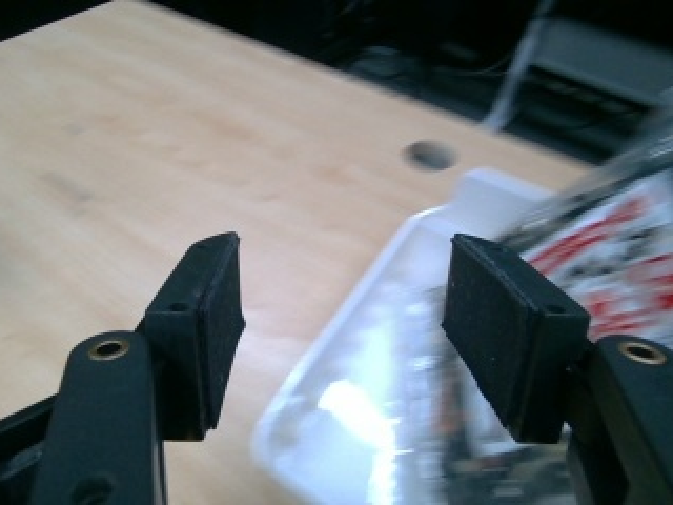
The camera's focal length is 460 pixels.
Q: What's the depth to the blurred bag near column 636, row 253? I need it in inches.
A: ~7.6 inches.
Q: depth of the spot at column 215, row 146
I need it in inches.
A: ~17.7 inches.
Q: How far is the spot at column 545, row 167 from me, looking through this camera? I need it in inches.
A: ~18.9 inches.
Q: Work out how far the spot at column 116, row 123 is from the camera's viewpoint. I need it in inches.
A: ~18.0 inches.
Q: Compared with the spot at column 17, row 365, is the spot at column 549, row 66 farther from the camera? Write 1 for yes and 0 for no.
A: 1
